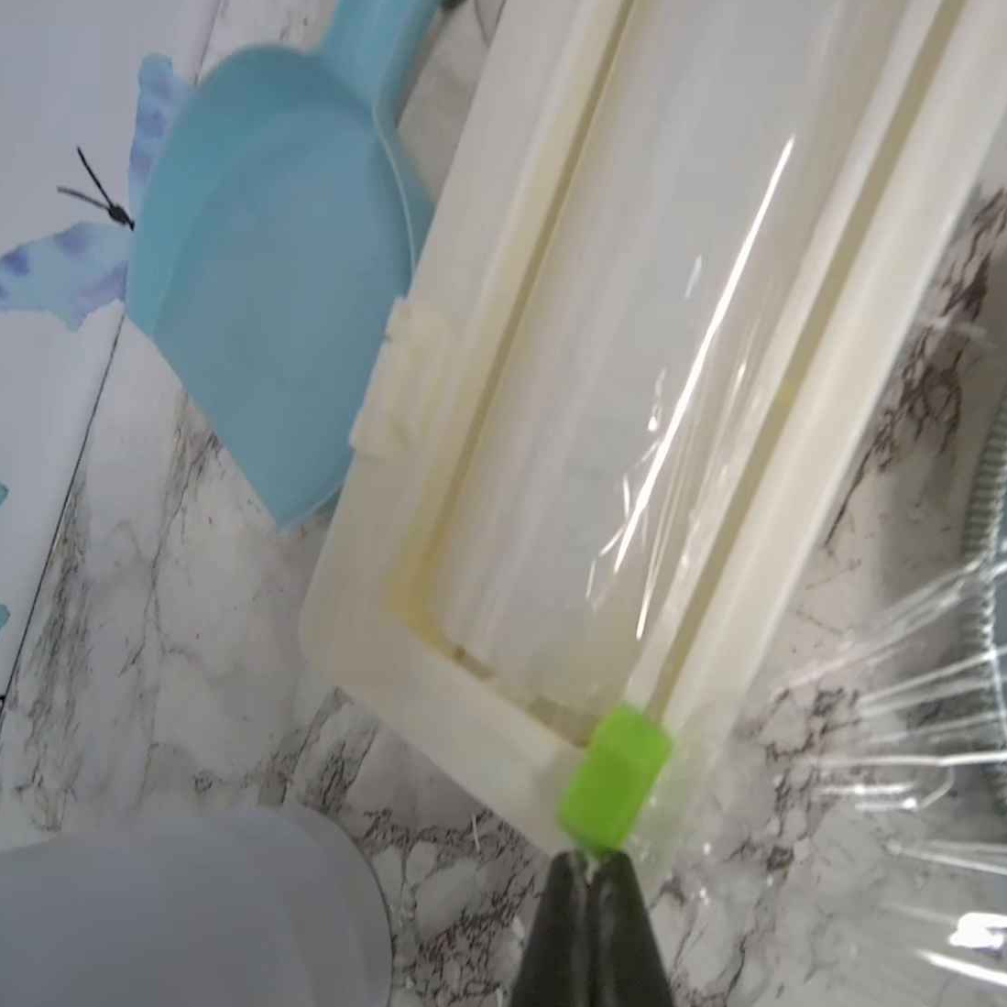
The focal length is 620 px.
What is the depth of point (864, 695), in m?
0.159
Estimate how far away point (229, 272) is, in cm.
24.3
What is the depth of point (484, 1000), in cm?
20.6
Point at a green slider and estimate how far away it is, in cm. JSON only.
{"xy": [615, 776], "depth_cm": 9.0}
